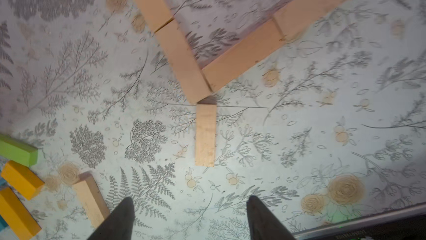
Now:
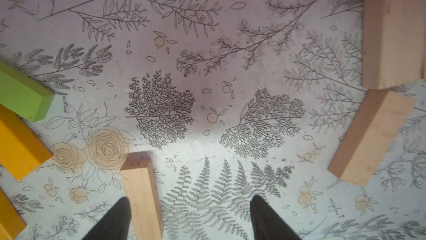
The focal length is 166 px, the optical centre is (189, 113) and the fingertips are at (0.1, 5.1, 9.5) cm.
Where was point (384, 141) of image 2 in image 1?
[210, 135]
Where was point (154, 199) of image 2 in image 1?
[96, 199]
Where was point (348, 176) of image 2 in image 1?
[200, 162]
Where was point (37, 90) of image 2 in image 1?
[27, 150]
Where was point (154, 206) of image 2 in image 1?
[96, 203]
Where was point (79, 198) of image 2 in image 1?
[63, 206]
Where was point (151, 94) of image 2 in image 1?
[81, 138]
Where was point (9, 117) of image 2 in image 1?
[19, 167]
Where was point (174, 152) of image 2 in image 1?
[102, 168]
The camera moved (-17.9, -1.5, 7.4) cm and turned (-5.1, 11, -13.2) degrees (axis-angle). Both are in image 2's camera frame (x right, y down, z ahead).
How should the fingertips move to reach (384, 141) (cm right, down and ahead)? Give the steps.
In image 1: (210, 135)
Lens distortion: small
Corrected for the turn = (210, 135) rotated by (5.1, -11, 13.2) degrees = (174, 121)
Parallax in x = 174 - 384 = -210 px
Pixels from centre = 174 - 189 = -15 px
Depth = (focal length · move right - pixels from centre · move ahead) / parallax = (166 · (-17.9) - (-15) · 7.4) / (-210) = (-2971.4 - (-111)) / (-210) = -2860.4 / (-210) = 13.6 cm
Right of the camera = (x - centre x) · depth / focal length = (384 - 189) · 13.6 / 166 = 16.0 cm
Down from the camera = (y - centre y) · depth / focal length = (141 - 113) · 13.6 / 166 = 2.3 cm
Offset = (right, down, depth) - fingertips = (16.0, 2.3, 13.6) - (0.1, 5.1, 9.5) = (15.9, -2.8, 4.1) cm
Between the fingers? no
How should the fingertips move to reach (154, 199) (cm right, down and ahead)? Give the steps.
In image 1: (96, 199)
Lens distortion: small
Corrected for the turn = (96, 199) rotated by (5.1, -11, 13.2) degrees = (35, 163)
Parallax in x = 35 - 154 = -119 px
Pixels from centre = 35 - 189 = -154 px
Depth = (focal length · move right - pixels from centre · move ahead) / parallax = (166 · (-17.9) - (-154) · 7.4) / (-119) = (-2971.4 - (-1139.6)) / (-119) = -1831.8 / (-119) = 15.4 cm
Right of the camera ≈ -3.2 cm
Down from the camera ≈ 7.5 cm
Offset = (right, down, depth) - fingertips = (-3.2, 7.5, 15.4) - (0.1, 5.1, 9.5) = (-3.3, 2.4, 5.9) cm
Between the fingers? no
